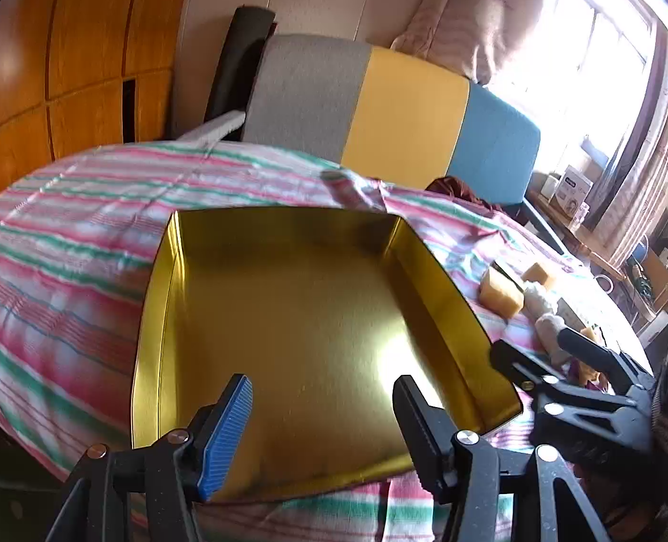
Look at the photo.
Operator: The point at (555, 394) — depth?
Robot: ~0.103m
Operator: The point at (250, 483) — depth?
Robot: ~0.149m
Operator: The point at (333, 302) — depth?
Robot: ~0.294m
